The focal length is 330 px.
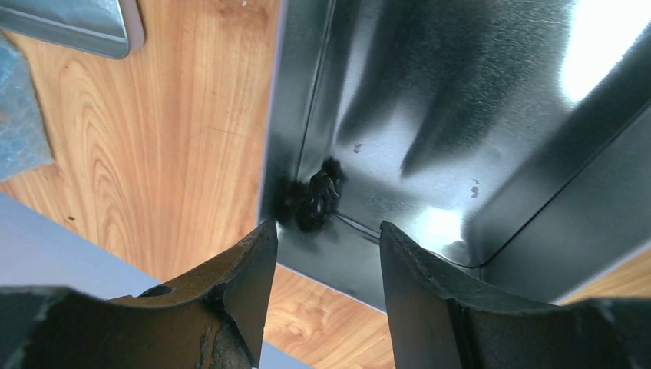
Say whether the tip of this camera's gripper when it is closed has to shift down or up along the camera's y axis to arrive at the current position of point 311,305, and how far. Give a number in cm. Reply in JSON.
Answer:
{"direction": "down", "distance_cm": 8.2}

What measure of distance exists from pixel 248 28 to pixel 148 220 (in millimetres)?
210

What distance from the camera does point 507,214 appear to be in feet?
0.51

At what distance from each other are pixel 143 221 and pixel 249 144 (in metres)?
0.17

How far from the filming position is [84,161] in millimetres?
262

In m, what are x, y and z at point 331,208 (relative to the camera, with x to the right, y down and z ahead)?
(0.000, 0.012, 0.188)

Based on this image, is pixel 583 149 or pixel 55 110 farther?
pixel 55 110

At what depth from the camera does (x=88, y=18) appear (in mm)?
168

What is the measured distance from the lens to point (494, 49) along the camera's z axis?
0.378 feet

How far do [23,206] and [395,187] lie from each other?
0.44 m

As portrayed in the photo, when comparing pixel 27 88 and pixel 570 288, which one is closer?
pixel 570 288

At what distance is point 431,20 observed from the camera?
116 mm

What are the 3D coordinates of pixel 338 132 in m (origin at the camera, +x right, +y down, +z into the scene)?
(0.003, -0.026, 0.160)

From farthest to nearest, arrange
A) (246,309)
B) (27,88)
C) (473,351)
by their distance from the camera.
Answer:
(27,88), (246,309), (473,351)

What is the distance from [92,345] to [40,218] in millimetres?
462

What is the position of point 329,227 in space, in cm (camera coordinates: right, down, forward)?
(-0.1, 2.2, 18.5)

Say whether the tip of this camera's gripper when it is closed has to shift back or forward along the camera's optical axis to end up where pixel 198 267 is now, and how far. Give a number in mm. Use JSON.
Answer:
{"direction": "back", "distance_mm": 58}

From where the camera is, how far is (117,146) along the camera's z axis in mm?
233

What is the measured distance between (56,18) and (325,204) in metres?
0.17

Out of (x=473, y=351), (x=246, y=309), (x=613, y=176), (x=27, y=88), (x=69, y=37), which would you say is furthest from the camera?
(x=27, y=88)

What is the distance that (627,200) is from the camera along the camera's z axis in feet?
0.35

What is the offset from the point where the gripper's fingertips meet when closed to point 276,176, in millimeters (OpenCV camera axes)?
(-24, -23, 3)

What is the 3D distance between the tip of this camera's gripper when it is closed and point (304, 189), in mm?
32

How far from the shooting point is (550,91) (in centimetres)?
11.7

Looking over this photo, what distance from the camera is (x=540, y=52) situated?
4.37 inches

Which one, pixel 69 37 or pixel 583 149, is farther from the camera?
pixel 69 37
